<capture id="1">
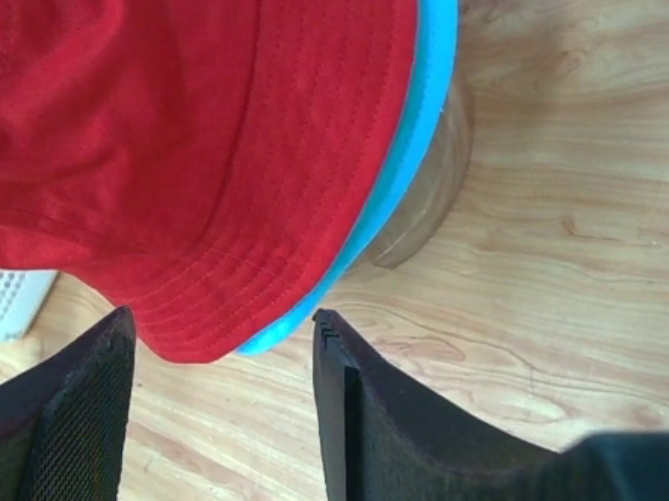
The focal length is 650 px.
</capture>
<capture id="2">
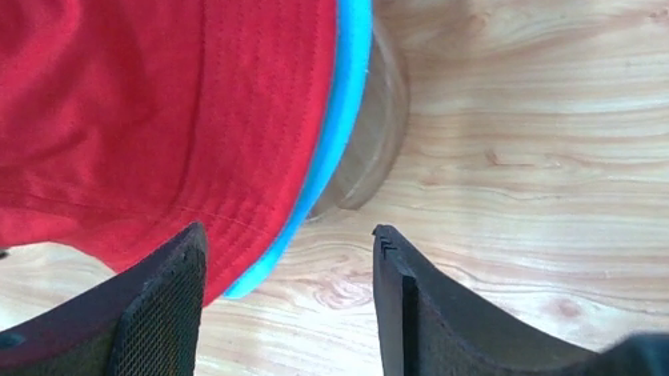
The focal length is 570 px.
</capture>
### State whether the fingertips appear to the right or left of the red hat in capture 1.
right

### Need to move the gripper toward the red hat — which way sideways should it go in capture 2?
left

